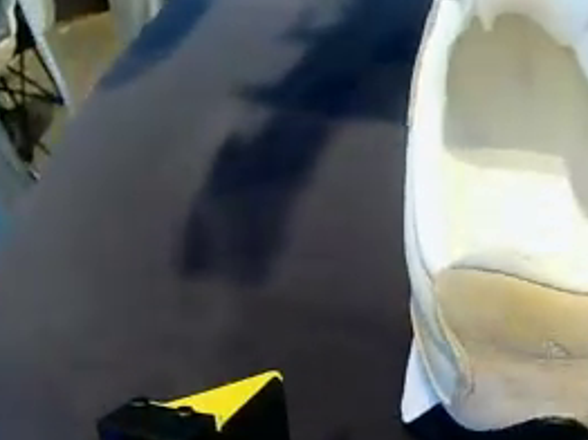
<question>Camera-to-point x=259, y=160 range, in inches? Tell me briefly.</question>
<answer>I'd estimate 11.2 inches.</answer>
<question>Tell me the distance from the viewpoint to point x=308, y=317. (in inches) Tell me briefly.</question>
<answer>Close to 8.6 inches.</answer>
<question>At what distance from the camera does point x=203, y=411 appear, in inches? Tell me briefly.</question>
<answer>It's 3.7 inches away.</answer>
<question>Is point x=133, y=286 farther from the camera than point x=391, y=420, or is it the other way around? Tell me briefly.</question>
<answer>Point x=133, y=286, by depth.</answer>
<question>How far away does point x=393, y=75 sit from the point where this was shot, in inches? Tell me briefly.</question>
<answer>Maybe 11.8 inches.</answer>
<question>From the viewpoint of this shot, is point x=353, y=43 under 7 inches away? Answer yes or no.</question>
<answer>No</answer>
